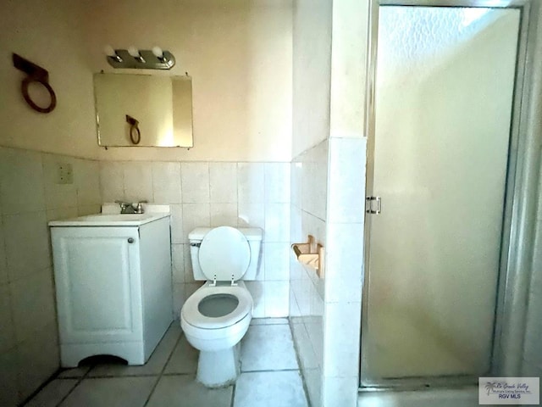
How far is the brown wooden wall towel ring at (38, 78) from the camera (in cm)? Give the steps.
Edges: (20, 55), (39, 113)
True span ≈ 32.0 cm
Span in the image = √((39 − 20)² + (113 − 55)²) = 61 px
Focal length ≈ 230 px
Depth = focal length × true span / span in the image = 230 × 32.0 / 61 = 120.7 cm
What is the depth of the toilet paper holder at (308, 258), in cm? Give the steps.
Edges: (291, 244), (323, 274)
True span ≈ 18.1 cm
Span in the image = √((323 − 291)² + (274 − 244)²) = 44 px
Depth = focal length × true span / span in the image = 230 × 18.1 / 44 = 94.6 cm
